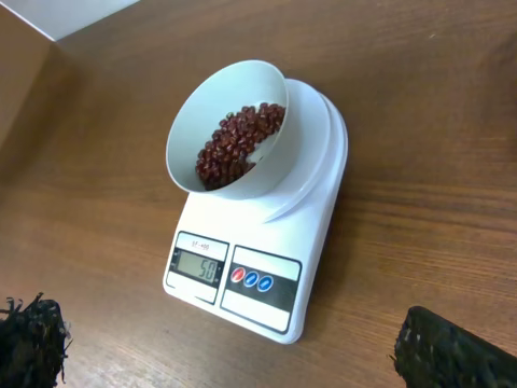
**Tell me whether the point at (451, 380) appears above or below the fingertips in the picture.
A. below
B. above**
A. below

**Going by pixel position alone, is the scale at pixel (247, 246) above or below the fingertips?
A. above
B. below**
A. above

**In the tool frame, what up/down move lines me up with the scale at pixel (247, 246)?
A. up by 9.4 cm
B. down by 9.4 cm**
B. down by 9.4 cm

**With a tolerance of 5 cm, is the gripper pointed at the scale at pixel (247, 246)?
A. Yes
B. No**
B. No

